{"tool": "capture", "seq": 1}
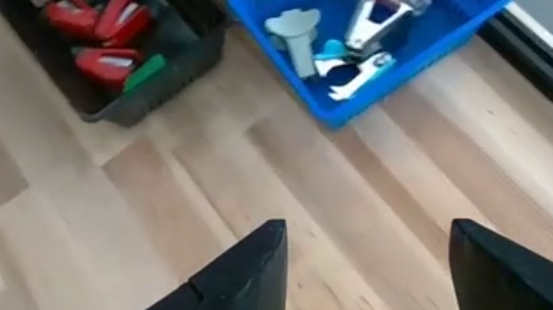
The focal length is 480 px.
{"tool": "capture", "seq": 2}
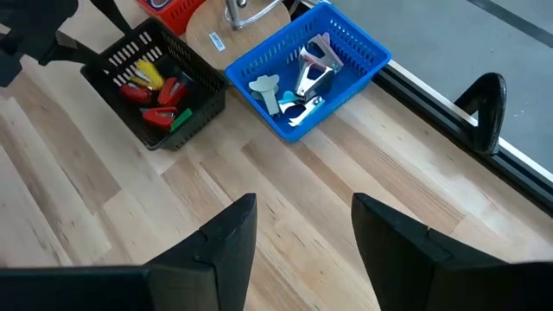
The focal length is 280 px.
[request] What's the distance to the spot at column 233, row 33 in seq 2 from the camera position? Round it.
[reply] The depth is 0.36 m.
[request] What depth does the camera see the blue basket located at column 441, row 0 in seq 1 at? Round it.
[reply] 0.35 m.
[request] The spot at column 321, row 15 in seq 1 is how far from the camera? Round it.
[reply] I'd estimate 0.36 m.
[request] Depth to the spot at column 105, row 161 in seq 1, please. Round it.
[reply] The spot at column 105, row 161 in seq 1 sits about 0.35 m away.
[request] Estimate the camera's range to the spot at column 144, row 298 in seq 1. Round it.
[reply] It's 0.31 m away.
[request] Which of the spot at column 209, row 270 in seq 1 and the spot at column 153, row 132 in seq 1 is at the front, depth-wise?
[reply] That would be the spot at column 209, row 270 in seq 1.
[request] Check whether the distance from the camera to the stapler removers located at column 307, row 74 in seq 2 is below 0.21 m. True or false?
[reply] False.
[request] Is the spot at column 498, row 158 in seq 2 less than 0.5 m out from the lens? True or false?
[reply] True.
